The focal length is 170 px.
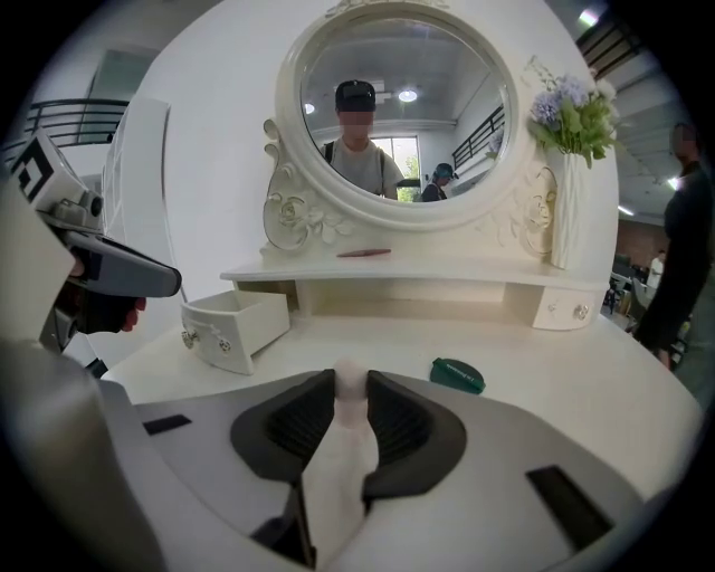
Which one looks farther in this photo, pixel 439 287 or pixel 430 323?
pixel 439 287

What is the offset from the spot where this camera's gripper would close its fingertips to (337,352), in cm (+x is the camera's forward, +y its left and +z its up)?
(9.7, 1.3, -2.6)

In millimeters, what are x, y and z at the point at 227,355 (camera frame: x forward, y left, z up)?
(160, 145, -76)

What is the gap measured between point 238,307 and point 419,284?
1.165 ft

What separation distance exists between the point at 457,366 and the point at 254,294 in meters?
0.313

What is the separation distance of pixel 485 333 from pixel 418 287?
0.499 feet

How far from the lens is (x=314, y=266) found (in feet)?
0.860

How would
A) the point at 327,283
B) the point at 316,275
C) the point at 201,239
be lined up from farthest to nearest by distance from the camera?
the point at 201,239, the point at 327,283, the point at 316,275

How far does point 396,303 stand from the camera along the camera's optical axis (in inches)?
12.84

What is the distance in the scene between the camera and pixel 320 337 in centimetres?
23.5

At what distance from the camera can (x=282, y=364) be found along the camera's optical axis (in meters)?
0.184

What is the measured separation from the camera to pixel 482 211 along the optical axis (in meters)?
0.243

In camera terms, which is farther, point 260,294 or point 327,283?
point 327,283

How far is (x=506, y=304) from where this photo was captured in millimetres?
270

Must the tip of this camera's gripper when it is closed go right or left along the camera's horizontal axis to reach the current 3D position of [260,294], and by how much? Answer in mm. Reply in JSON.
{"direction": "left", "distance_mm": 148}

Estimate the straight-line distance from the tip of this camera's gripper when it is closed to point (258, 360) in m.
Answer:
0.146

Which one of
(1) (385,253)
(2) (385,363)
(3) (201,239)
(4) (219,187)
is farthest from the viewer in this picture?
(3) (201,239)

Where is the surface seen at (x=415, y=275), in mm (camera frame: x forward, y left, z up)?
(207, -78, 18)

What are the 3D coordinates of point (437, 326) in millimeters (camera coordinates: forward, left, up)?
(238, -127, -57)

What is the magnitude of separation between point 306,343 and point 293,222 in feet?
0.782

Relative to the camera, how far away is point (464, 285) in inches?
11.88

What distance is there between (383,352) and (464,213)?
0.878ft

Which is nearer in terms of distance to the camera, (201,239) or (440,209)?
(440,209)

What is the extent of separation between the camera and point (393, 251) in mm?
312

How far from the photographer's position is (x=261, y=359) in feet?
0.628

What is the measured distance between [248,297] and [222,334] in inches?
5.25

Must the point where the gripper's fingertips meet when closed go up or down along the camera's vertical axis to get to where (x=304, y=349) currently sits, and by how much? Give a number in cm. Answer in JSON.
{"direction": "down", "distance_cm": 2.6}
